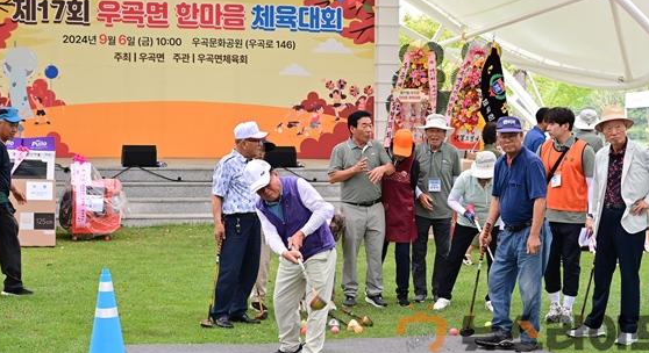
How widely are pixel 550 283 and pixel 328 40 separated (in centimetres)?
1053

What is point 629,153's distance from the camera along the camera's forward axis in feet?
27.9

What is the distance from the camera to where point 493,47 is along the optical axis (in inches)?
680

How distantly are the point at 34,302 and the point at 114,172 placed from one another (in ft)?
25.8

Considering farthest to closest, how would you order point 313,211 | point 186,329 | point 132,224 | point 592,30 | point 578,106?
point 578,106, point 592,30, point 132,224, point 186,329, point 313,211

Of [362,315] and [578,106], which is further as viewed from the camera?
[578,106]

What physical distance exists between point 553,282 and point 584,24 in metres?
19.7

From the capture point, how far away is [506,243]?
8.40m

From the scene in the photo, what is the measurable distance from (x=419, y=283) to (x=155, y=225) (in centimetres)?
772

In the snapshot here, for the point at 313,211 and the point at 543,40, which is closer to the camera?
the point at 313,211

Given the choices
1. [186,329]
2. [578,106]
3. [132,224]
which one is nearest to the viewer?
[186,329]

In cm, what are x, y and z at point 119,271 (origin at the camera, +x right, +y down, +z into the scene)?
(-241, 111, 1281)

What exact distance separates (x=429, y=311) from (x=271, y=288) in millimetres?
2077

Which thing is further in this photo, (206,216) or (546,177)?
(206,216)

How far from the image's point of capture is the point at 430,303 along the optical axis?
10.7 metres

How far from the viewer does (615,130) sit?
8526 mm

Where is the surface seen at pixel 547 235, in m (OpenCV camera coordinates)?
(1.73, 0.46, 8.49)

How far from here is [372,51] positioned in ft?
64.2

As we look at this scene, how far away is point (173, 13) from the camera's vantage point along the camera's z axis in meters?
18.9

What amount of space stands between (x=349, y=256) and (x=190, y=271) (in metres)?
3.02

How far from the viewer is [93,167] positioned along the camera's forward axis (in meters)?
16.6

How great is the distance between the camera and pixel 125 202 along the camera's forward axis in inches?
657

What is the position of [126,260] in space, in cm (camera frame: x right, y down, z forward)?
(-250, 106, 1379)
